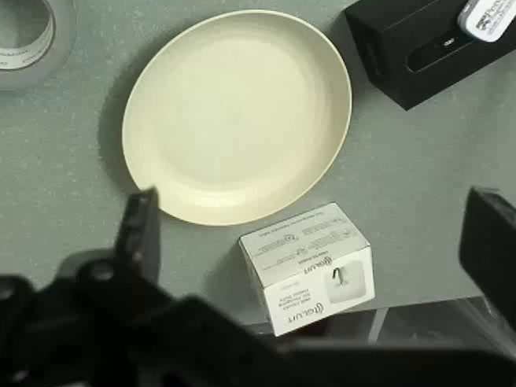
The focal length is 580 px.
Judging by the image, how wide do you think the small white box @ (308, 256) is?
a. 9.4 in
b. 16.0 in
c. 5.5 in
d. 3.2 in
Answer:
c
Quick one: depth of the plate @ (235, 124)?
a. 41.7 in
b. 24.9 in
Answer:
b
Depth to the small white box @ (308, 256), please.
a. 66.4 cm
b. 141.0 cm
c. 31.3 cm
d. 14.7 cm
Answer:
a
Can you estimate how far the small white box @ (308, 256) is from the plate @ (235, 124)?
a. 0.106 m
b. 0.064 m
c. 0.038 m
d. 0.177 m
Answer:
d
